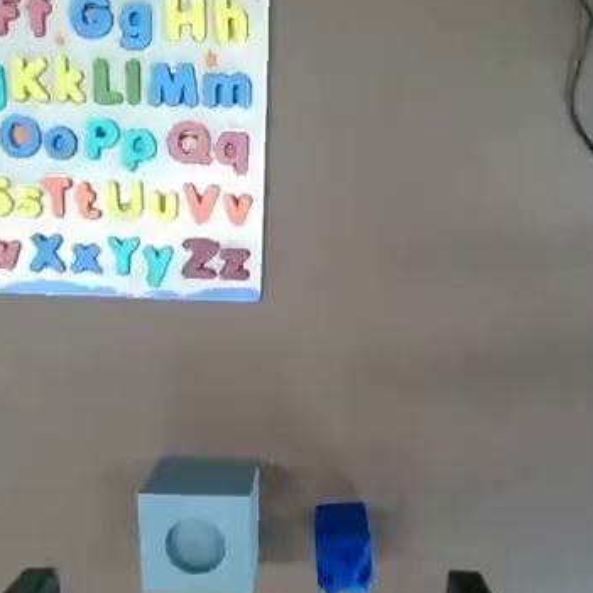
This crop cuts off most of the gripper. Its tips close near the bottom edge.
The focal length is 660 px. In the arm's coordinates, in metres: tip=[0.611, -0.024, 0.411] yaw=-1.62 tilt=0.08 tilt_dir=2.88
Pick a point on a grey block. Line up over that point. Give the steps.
Grey block: at (196, 529)
Spot straight below the gripper: (297, 330)
Offset right in the image ≈ -0.082 m
Offset up in the image ≈ -0.155 m
Image right, in the arm's axes = (cos(yaw), sin(yaw)) = (cos(-1.62), sin(-1.62)) = (-0.049, -0.999)
Image up, in the arm's axes = (-sin(yaw), cos(yaw)) = (0.999, -0.049)
Move = offset right × image right + offset up × image up = -0.082 × (-0.049, -0.999) + (-0.155) × (0.999, -0.049) = (-0.151, 0.090) m
New position = tip + move = (0.611, -0.024) + (-0.151, 0.090) = (0.460, 0.066) m
Length of the move = √((-0.151)² + 0.090²) = 0.176 m
Lined up to begin with (within 0.02 m)? 0.176 ≥ 0.02, so no
